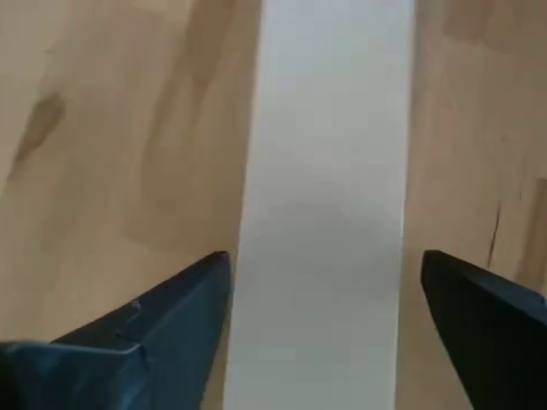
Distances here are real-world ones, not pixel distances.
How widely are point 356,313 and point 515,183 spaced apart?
70 mm

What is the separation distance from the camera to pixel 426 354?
11.6cm

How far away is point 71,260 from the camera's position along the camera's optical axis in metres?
0.130

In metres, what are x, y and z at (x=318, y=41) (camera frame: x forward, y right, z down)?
(0.131, 0.016, -0.058)

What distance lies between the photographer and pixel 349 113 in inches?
5.00

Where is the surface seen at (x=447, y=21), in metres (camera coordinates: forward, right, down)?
(0.128, 0.062, -0.066)

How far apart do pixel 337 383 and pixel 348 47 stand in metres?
0.114

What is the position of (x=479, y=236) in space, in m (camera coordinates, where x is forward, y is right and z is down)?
(0.119, 0.069, 0.011)

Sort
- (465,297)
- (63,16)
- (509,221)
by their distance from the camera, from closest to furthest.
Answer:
(465,297) → (509,221) → (63,16)

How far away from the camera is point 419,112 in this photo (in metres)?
0.125

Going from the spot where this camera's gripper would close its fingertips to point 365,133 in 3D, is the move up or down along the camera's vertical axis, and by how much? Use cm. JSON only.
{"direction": "up", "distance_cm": 4.3}

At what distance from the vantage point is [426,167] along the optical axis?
0.404ft

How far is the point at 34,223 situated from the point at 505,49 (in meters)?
0.176

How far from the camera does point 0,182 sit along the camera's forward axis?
5.32 inches

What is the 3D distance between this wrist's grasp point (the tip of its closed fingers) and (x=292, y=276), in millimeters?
18

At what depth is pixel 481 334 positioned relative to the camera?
0.076 meters

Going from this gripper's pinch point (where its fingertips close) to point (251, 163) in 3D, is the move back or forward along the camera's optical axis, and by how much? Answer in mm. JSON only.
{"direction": "forward", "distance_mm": 20}

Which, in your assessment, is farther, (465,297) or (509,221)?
(509,221)

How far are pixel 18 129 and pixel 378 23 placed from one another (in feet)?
0.441

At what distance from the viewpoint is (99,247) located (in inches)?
5.10

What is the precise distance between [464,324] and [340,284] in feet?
0.146

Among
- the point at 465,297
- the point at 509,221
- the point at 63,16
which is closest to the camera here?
the point at 465,297

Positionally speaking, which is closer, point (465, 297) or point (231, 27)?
point (465, 297)

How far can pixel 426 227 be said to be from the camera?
0.121 m

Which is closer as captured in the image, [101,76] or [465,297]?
[465,297]

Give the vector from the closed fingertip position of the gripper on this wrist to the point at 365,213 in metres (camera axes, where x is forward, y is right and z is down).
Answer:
(0.014, 0.014, -0.016)

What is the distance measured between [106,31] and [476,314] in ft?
0.492
